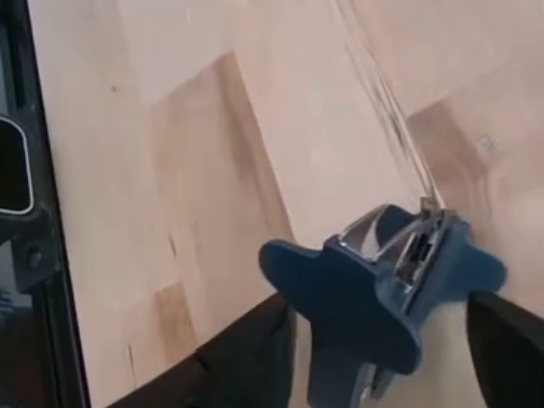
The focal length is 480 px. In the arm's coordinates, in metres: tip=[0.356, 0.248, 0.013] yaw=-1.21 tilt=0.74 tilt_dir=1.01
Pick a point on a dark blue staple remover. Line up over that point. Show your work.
Dark blue staple remover: at (365, 286)
Spot straight below the gripper: (388, 307)
Error right in the picture ~ 0.003 m
Error up in the picture ~ 0.003 m
Picture right, in the arm's axes = (cos(yaw), sin(yaw)) = (cos(-1.21), sin(-1.21)) = (0.353, -0.936)
Picture up, in the arm's axes = (-sin(yaw), cos(yaw)) = (0.936, 0.353)
Move = error right * picture right + error up * picture up = 0.003 * (0.353, -0.936) + 0.003 * (0.936, 0.353) = (0.004, -0.002) m
Target = tip + move = (0.356, 0.248) + (0.004, -0.002) = (0.360, 0.246) m
Length of the move = sqrt(0.004**2 + (-0.002)**2) = 0.004 m
Lined up before the move (within 0.02 m)? 0.004 < 0.02, so yes
